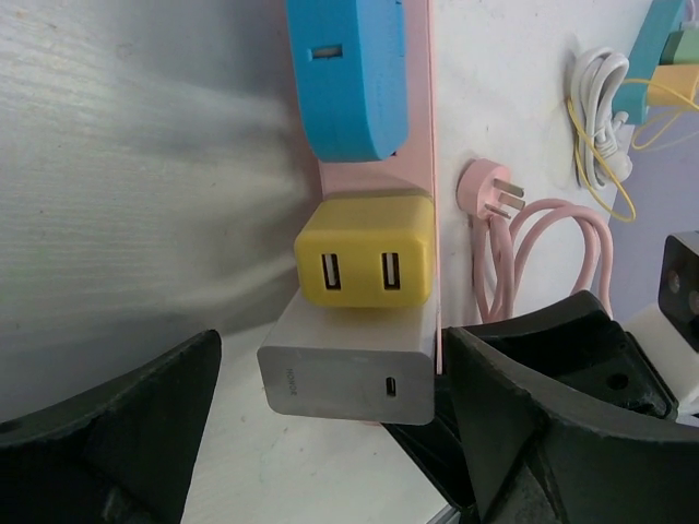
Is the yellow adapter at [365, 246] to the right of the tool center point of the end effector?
yes
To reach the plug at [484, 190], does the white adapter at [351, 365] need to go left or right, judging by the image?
right
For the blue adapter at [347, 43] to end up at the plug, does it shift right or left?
right
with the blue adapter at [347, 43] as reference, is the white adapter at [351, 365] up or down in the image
down
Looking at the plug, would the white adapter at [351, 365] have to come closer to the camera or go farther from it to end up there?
farther
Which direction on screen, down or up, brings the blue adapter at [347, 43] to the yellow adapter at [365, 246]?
down
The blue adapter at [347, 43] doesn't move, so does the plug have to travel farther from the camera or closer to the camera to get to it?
closer
